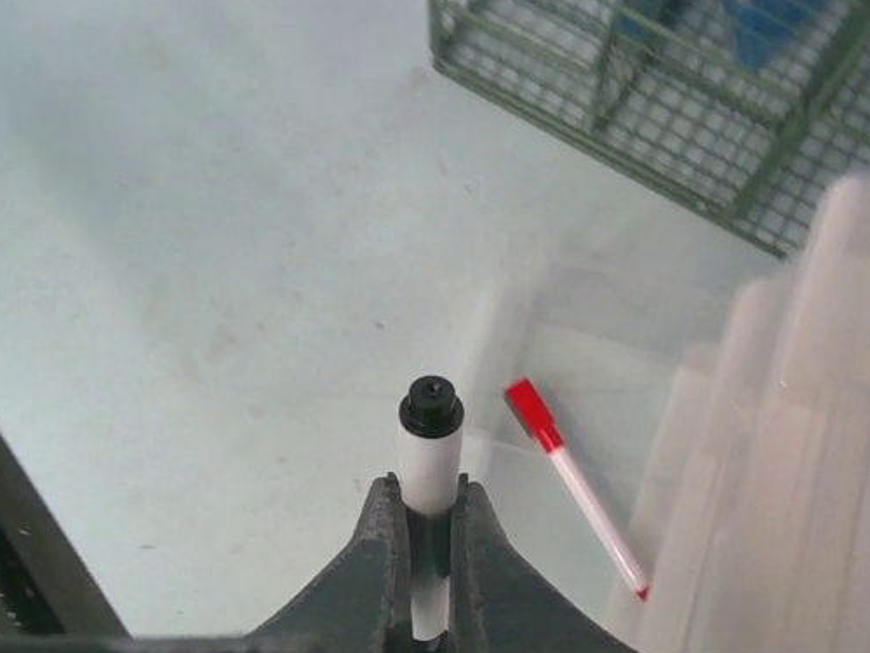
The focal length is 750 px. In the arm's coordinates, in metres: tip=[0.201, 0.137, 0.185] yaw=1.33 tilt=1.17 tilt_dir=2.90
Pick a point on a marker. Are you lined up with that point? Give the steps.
Marker: at (529, 408)
Spot straight below the gripper: (433, 494)
Gap right in the picture ≈ 0.040 m
Gap up in the picture ≈ 0.063 m
Picture right, in the arm's axes = (cos(yaw), sin(yaw)) = (cos(1.33), sin(1.33)) = (0.238, 0.971)
Picture up, in the arm's axes = (-sin(yaw), cos(yaw)) = (-0.971, 0.238)
Move = gap right × picture right + gap up × picture up = 0.040 × (0.238, 0.971) + 0.063 × (-0.971, 0.238) = (-0.052, 0.054) m
New position = tip + move = (0.201, 0.137) + (-0.052, 0.054) = (0.149, 0.191) m
Length of the move = √((-0.052)² + 0.054²) = 0.075 m
Lined up (within 0.02 m)? 0.075 ≥ 0.02, so no
